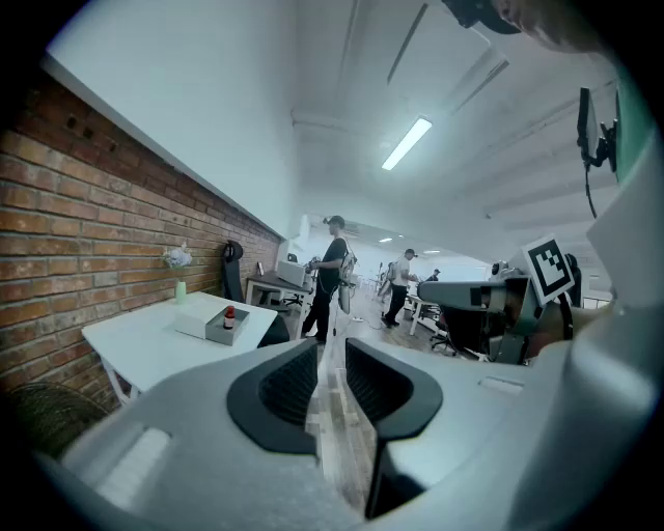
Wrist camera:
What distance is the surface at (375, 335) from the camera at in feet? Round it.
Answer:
9
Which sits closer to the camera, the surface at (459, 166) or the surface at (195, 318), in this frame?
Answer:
surface at (195, 318)
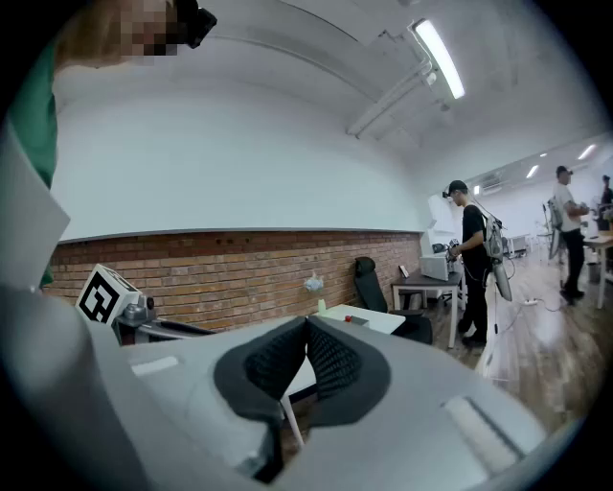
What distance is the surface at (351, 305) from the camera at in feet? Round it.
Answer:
4
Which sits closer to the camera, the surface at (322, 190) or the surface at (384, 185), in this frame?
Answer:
surface at (322, 190)
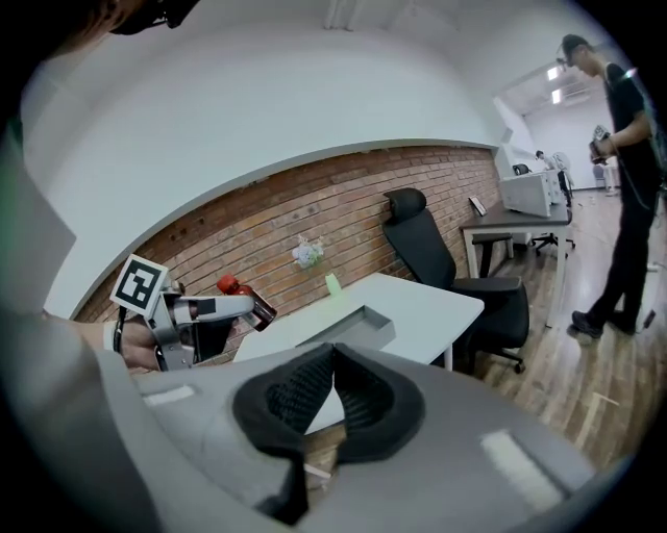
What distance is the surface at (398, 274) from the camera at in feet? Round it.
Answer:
3
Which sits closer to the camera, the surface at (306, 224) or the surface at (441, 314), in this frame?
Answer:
surface at (441, 314)
